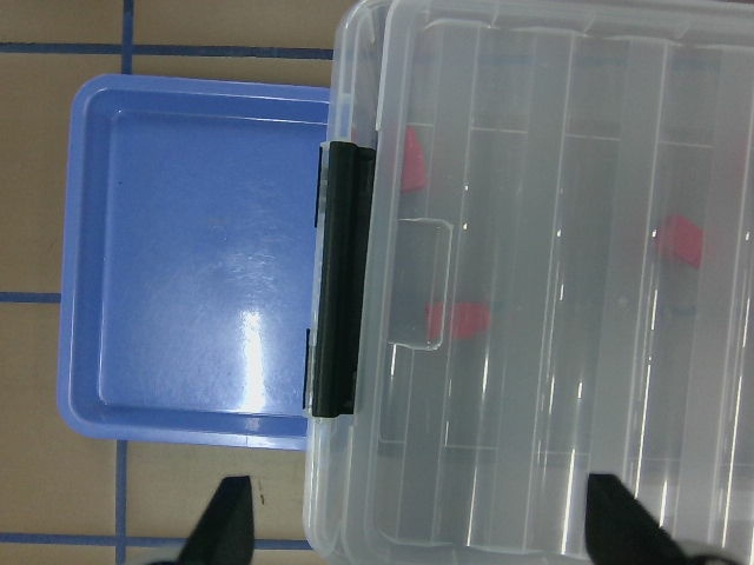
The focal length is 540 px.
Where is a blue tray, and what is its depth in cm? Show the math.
Location: (190, 246)
Edges: (177, 441), (201, 80)
Size in pixels = √((201 − 177)² + (441 − 80)²) = 362 px
Actual size ≈ 33.2 cm
Depth = focal length × actual size / size in pixels = 540 × 33.2 / 362 = 49.5 cm
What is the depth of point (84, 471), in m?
0.525
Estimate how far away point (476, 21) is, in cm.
35.3
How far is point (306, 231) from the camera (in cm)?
52.2
